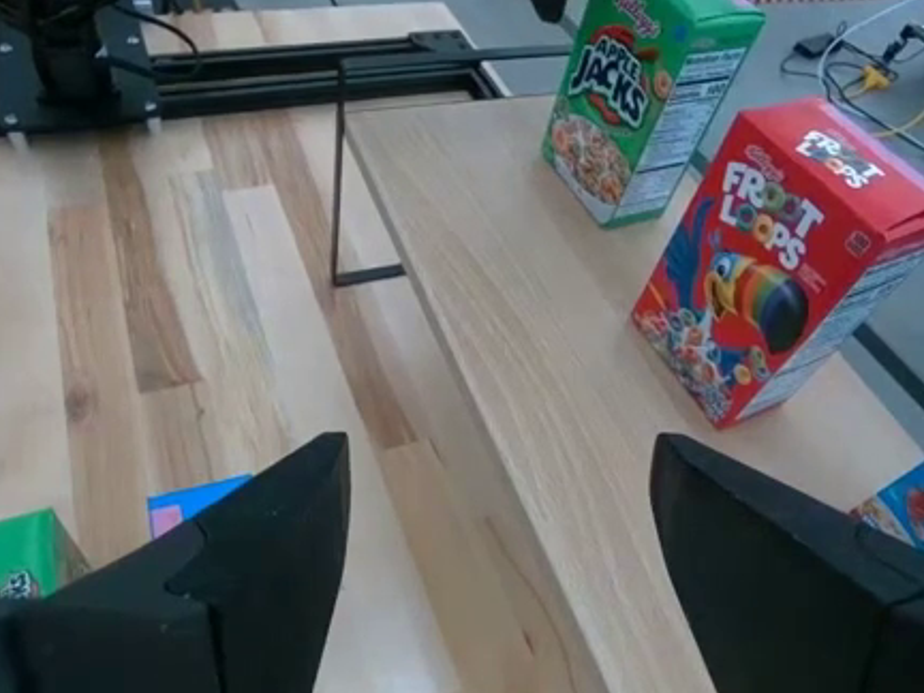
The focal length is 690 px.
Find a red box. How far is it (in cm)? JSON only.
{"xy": [820, 217], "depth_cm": 23.4}
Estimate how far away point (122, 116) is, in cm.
57.4
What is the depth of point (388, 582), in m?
0.386
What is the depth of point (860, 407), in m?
0.326
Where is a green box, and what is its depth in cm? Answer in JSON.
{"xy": [668, 24], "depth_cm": 30.3}
